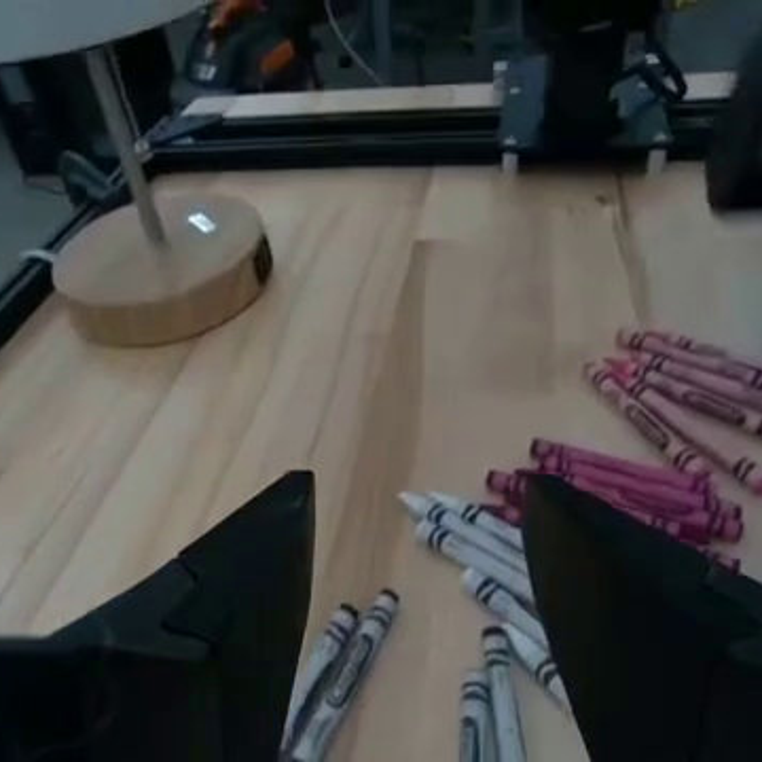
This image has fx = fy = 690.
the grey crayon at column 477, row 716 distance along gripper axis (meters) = 0.080
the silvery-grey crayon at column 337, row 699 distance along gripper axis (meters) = 0.090
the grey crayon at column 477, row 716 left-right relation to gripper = right
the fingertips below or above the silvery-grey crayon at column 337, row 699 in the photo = above
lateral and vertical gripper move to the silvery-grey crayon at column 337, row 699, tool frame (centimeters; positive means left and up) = [+1.9, -12.8]
